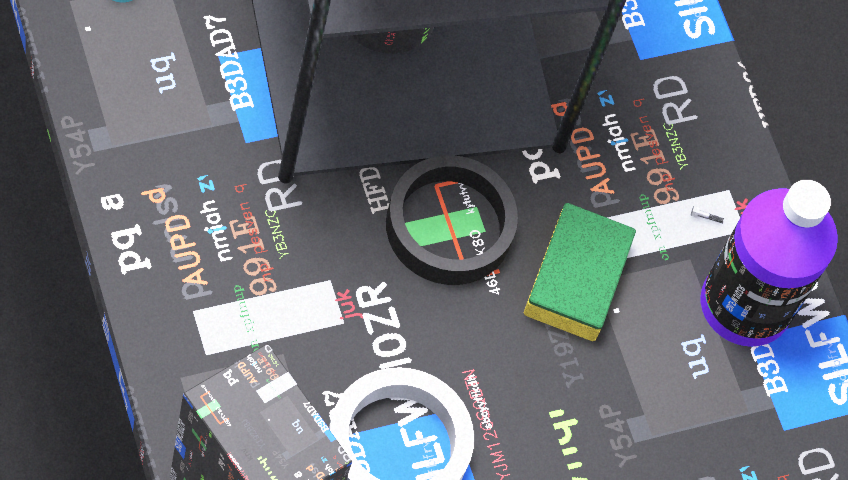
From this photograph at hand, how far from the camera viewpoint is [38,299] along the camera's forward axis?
2.59 meters

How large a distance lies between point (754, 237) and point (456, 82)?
0.944 feet

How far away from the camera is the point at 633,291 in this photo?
1964 mm

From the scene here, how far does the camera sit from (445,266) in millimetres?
1924

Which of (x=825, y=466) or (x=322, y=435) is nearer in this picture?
(x=322, y=435)

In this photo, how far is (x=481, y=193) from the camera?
6.496 ft

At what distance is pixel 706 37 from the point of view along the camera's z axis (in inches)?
81.47

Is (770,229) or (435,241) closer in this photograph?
(770,229)

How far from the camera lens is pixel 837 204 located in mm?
2768

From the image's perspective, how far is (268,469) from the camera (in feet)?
5.57

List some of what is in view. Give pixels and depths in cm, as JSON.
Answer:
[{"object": "bottle", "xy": [770, 264], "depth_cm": 184.8}, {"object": "sponge", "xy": [580, 272], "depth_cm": 193.3}]

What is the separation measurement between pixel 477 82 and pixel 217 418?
42.5cm

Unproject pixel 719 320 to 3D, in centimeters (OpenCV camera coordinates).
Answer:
(21.6, 5.9, 194.3)

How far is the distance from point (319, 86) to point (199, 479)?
35.5 cm

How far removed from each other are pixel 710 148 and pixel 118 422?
77.2cm

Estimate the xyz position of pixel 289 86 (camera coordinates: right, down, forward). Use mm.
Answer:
(-101, -115, 1992)

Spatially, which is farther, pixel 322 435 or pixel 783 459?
pixel 783 459

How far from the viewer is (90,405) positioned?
8.377 feet
